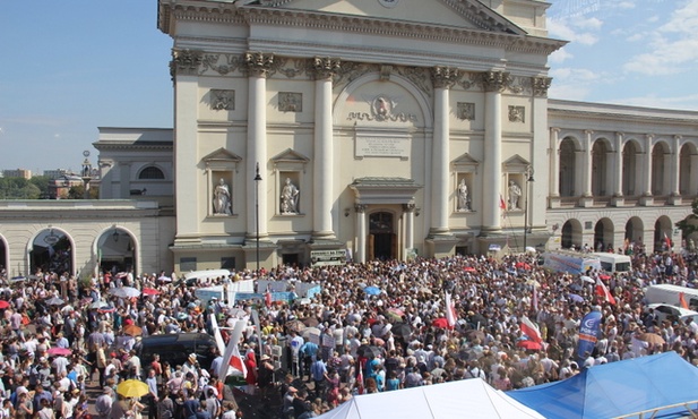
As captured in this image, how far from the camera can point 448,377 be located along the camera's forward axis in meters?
14.0

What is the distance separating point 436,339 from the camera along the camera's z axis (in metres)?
17.6

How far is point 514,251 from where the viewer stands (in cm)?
3909

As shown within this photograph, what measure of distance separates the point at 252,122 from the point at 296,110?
286cm

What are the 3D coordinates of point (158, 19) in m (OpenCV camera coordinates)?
(-11.46, -11.43, 36.38)

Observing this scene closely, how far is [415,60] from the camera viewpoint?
3581cm

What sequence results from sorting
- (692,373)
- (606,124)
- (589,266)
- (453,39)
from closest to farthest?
(692,373), (589,266), (453,39), (606,124)

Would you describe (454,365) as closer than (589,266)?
Yes

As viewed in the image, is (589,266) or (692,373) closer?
(692,373)

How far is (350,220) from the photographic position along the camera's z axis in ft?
116

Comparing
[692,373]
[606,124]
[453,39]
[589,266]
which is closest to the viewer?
[692,373]

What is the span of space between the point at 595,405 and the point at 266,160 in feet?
80.9

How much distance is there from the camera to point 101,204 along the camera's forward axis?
1209 inches

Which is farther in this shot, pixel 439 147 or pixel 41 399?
pixel 439 147

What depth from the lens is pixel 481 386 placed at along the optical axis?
33.8ft

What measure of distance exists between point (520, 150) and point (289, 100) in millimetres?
16053

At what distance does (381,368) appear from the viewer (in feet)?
46.4

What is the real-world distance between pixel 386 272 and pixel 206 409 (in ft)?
61.8

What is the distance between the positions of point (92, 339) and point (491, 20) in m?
29.9

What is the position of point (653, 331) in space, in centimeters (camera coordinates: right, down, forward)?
(855, 342, 1695)

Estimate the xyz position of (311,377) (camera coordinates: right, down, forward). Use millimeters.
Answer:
(-999, 4495, 16141)

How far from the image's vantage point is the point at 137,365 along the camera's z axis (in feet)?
46.2

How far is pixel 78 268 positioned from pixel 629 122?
41259 millimetres
